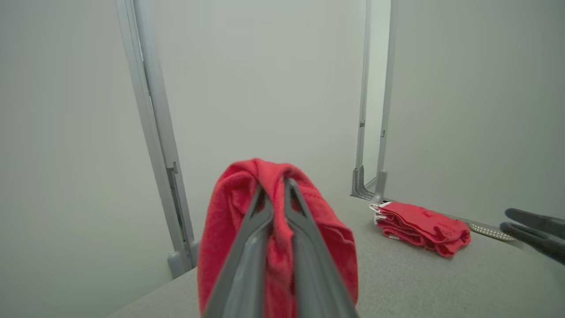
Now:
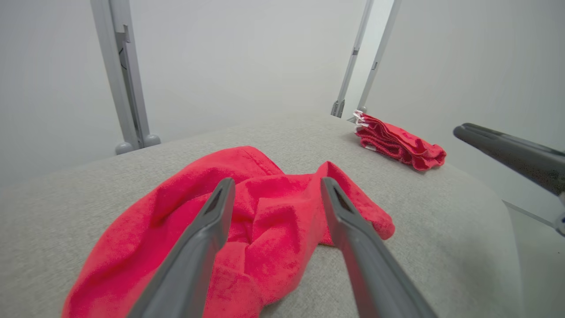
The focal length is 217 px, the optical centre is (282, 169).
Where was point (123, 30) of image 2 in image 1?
[173, 165]
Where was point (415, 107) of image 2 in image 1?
[433, 165]
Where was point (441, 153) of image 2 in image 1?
[464, 232]
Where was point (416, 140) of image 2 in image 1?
[435, 228]
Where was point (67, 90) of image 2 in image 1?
[131, 219]
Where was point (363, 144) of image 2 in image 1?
[385, 234]
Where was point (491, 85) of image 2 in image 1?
[502, 135]
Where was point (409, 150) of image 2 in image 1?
[430, 238]
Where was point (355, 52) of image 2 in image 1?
[362, 124]
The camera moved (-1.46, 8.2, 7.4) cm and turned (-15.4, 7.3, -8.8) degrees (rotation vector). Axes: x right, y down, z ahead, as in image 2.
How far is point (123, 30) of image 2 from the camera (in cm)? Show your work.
Same point in image 1: (173, 165)
Lens distortion: too large to triangulate
Estimated depth ≈ 44.2 cm
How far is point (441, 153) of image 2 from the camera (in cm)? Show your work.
Same point in image 1: (464, 232)
Lens distortion: too large to triangulate
Estimated depth ≈ 39.8 cm
